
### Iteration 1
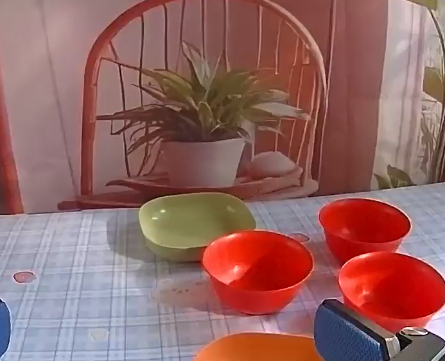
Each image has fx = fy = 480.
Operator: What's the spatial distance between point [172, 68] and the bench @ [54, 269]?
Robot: 36.0 cm

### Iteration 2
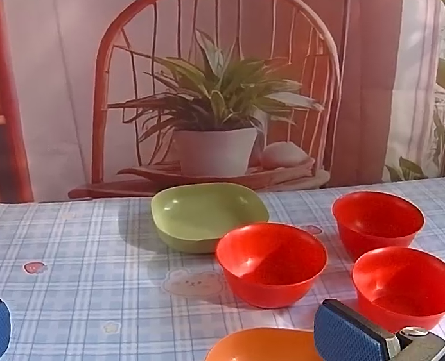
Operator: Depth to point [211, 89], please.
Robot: 75.5 cm
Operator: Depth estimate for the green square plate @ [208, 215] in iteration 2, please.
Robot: 64.7 cm
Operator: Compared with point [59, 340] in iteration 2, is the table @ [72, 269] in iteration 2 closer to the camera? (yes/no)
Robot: No
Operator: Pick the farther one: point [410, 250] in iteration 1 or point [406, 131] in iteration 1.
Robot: Point [406, 131] in iteration 1
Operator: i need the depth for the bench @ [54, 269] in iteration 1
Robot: 55.2 cm
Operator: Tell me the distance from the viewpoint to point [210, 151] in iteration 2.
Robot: 79.9 cm
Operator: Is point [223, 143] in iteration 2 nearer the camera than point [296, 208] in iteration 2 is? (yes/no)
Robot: No
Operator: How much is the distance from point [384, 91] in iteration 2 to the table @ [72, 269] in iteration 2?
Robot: 60.4 cm
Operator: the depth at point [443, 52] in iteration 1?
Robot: 81.4 cm
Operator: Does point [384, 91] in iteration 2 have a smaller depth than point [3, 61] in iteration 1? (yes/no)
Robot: No
